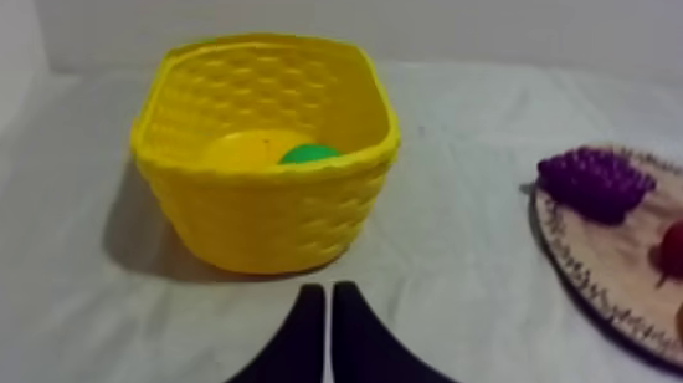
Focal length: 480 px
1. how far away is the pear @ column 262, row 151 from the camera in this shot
approximately 19.5 in
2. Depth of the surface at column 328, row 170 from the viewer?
approximately 11.9 in
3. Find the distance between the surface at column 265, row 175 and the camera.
approximately 11.3 in
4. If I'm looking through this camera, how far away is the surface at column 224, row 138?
approximately 19.8 in
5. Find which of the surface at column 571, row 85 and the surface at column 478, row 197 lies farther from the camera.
the surface at column 571, row 85
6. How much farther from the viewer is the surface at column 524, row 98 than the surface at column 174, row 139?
approximately 8.8 in
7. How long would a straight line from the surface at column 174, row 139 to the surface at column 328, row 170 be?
approximately 7.3 in
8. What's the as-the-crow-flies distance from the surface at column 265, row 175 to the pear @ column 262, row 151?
approximately 8.4 in
